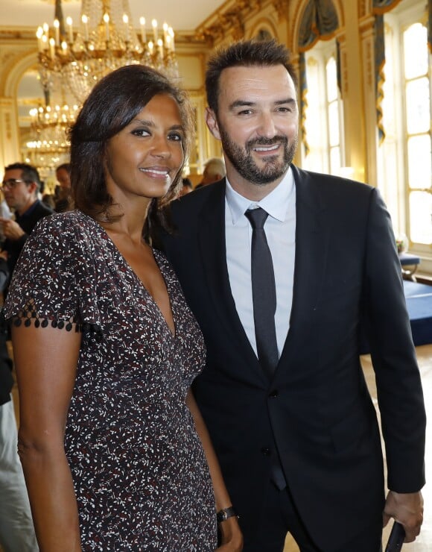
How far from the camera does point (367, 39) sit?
8.50 m

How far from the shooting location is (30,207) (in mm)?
4707

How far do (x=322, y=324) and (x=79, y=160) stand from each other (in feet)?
2.63

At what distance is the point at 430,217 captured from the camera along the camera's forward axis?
27.0 feet

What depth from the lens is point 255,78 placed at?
1.84 m

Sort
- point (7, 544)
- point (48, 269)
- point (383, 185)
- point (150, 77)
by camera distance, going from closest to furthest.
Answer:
point (48, 269), point (150, 77), point (7, 544), point (383, 185)

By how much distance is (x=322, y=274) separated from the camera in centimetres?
175

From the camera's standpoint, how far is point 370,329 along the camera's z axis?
6.11ft

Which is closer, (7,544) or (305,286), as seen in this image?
(305,286)

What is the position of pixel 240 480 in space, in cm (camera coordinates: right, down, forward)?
(8, 62, 188)

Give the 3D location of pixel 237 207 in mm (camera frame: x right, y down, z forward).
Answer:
(65, -212, 1903)

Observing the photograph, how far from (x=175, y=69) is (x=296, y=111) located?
523cm

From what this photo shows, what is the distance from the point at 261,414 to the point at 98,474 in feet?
1.90

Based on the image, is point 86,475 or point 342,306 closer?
point 86,475

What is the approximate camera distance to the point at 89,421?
1.35m

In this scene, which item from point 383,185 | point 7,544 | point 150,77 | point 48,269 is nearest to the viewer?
point 48,269

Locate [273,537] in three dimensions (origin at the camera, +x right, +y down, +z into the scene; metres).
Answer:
(0.18, 0.80, 1.89)

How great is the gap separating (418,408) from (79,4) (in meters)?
11.2

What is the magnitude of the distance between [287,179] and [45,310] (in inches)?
36.7

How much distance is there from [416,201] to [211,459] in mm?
7623

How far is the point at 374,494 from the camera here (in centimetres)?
191

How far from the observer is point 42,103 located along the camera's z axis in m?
17.5
